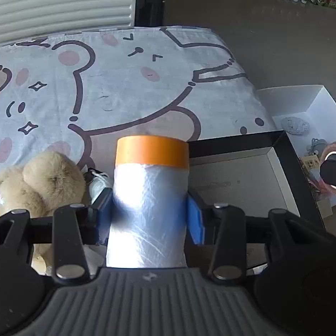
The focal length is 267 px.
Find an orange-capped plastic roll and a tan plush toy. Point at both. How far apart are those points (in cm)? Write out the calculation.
Orange-capped plastic roll: pixel (150, 193), depth ≈ 12.8 cm
Tan plush toy: pixel (42, 186), depth ≈ 29.6 cm
Difference in the image plane ≈ 13.2 cm
Depth difference = 29.6 - 12.8 = 16.8 cm
Distance = √(difference in the image plane² + depth difference²) = √(13.2² + 16.8²) = 21.4 cm
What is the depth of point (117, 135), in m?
0.43
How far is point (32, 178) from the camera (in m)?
0.30
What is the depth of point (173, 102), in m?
0.48
